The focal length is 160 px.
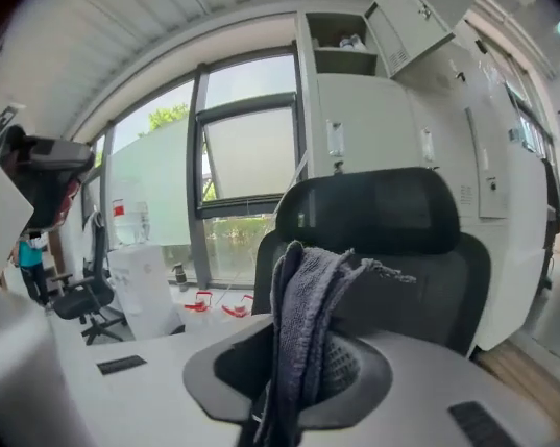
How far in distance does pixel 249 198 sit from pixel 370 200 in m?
1.009

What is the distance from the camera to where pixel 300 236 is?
35.7 centimetres

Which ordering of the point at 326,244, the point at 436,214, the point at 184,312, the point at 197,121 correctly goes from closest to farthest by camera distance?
the point at 436,214 → the point at 326,244 → the point at 184,312 → the point at 197,121

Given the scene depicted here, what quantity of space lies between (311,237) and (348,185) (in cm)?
13.9

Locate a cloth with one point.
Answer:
[301,321]

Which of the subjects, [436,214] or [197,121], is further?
[197,121]

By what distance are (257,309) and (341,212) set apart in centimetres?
32.1

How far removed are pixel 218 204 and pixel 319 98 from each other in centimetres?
105.4

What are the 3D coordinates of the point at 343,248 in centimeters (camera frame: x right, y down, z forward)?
(13.5, 5.2, 31.7)

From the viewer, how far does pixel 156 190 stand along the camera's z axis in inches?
54.65

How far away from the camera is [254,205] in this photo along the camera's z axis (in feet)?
3.950

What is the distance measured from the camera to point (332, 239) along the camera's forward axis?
0.327 meters

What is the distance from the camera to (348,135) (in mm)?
390

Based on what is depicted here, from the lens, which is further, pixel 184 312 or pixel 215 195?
pixel 215 195

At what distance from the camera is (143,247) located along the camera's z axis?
2.905 ft

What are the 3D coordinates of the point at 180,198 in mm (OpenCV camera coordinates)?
(-912, -239, 1341)

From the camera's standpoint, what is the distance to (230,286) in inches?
51.58

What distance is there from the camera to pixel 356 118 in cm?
38.2
